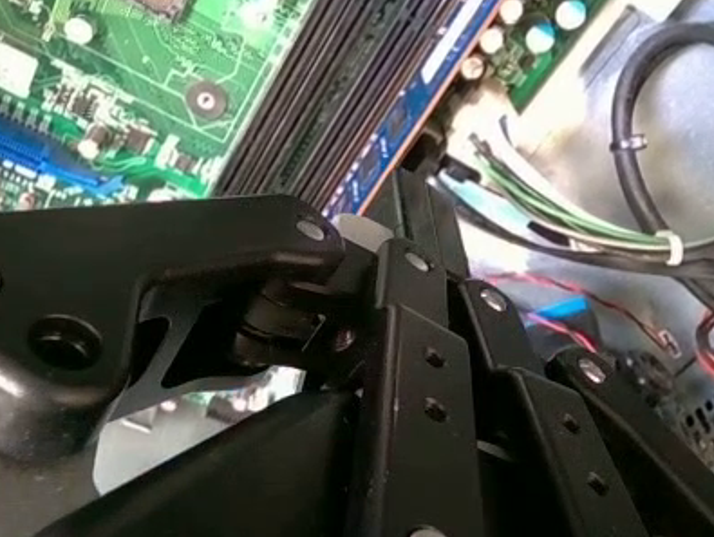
1. Give me the range from the camera to the surface at column 194, row 273. (Unit: inches) Tell me briefly.
Roughly 3.5 inches.
2. Say whether the surface at column 702, row 369 sits closer to the lens than the surface at column 93, row 364 does.
No
3. Along the viewing direction, how far away is the surface at column 80, row 47 (inches)? Tell me briefly.
Its depth is about 7.9 inches.
4. Is the surface at column 118, row 263 or the surface at column 411, row 284 the nearer one? Tell me briefly.
Going with the surface at column 118, row 263.
5. Say how far the surface at column 194, row 273 is from the surface at column 93, row 364. (Unit: inches) Tell me briefly.
Straight line: 0.8 inches.
6. depth of the surface at column 642, row 152
(Unit: inches) Tell me briefly.
9.2 inches or so.
7. I want to know how far the surface at column 411, row 284 is from the surface at column 642, row 152. (Unit: inches) Tell me briefly.
Estimated: 6.0 inches.
8. Using depth, how far is the surface at column 702, row 369 from the surface at column 80, row 47 (inches)? Tell me briefly.
It's about 10.0 inches.
